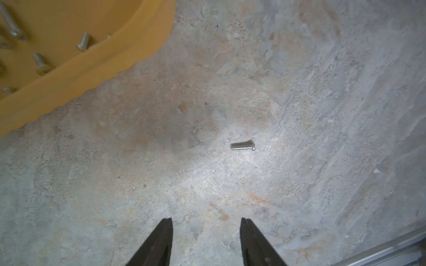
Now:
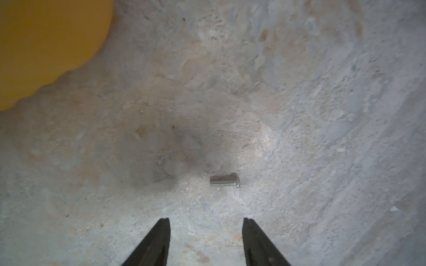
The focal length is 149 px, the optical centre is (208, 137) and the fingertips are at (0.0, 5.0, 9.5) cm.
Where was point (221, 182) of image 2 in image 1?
[240, 147]
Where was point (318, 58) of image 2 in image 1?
[310, 52]
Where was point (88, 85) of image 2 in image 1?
[147, 72]
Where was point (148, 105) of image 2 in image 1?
[188, 87]
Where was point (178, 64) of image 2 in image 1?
[211, 57]
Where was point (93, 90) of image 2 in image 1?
[151, 76]
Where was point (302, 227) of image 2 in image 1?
[304, 187]
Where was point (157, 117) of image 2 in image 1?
[195, 96]
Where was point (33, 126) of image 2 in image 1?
[103, 103]
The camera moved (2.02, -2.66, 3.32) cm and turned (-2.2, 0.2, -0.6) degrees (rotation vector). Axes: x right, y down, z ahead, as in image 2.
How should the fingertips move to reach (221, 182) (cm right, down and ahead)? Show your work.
Same point in image 1: (240, 147)
Lens distortion: small
With the camera's turn undone = (240, 147) rotated by (2.2, -0.2, 0.6) degrees = (239, 142)
Parallax in y = 142 - 182 = -40 px
Pixels from centre = 142 - 137 = 5 px
Depth = (focal length * move down - pixels from centre * move ahead) / parallax = (149 * (-2.66) - 5 * 3.32) / (-40) = (-396.34 - 16.6) / (-40) = -412.94 / (-40) = 10.3 cm
Right of the camera: about 0.9 cm
Down from the camera: about 2.9 cm
From the fingertips = (right, down, depth) - fingertips = (0.9, 2.9, 10.3) - (0.0, 5.0, 9.5) = (0.9, -2.1, 0.8) cm
Would closing now pinch that exact spot? no
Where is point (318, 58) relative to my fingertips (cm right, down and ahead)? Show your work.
Same point in image 1: (310, 52)
Lens distortion: small, but non-square pixels can throw off triangulation
Depth by eye: about 8.6 cm
Right of the camera: about 6.4 cm
Down from the camera: about -4.3 cm
From the fingertips = (right, down, depth) - fingertips = (6.4, -4.3, 8.6) - (0.0, 5.0, 9.5) = (6.4, -9.3, -0.9) cm
Would closing now pinch that exact spot? no
